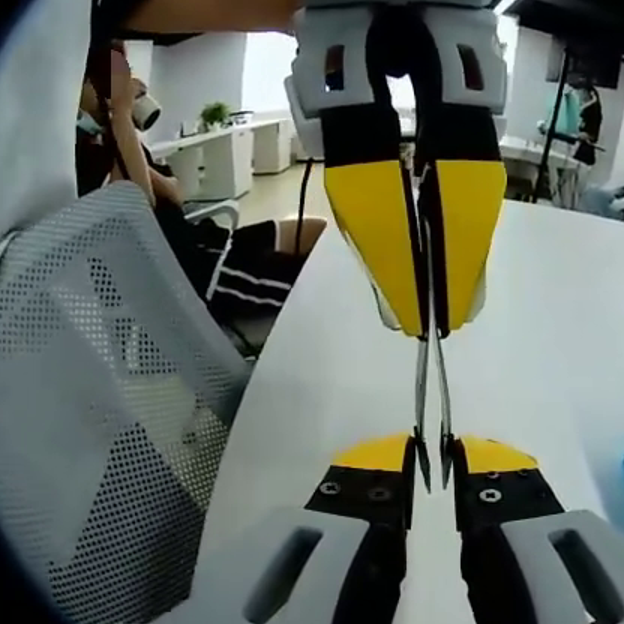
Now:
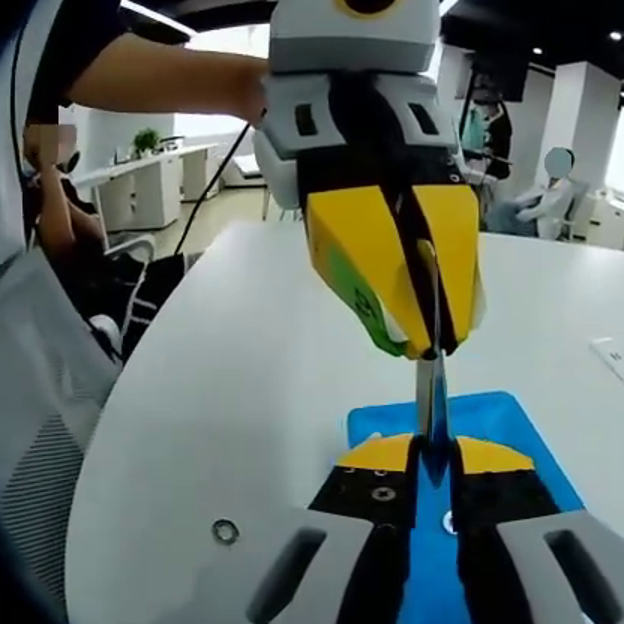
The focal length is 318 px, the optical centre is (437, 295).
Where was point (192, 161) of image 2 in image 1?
[263, 135]
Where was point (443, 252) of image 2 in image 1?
moved
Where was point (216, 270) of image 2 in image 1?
hidden
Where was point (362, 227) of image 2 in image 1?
moved
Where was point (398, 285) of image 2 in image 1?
moved
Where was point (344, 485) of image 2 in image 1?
on the gripper
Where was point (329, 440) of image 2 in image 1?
[591, 441]
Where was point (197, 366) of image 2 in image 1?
[387, 357]
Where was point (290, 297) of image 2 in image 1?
hidden
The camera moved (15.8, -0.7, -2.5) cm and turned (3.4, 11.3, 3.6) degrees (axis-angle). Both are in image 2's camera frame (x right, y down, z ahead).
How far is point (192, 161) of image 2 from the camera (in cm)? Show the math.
Same point in image 1: (263, 135)
Lens distortion: too large to triangulate
Depth ≈ 273.7 cm
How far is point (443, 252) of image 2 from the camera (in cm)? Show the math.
Same point in image 1: it moved, so can't triangulate
Depth ≈ 8.4 cm
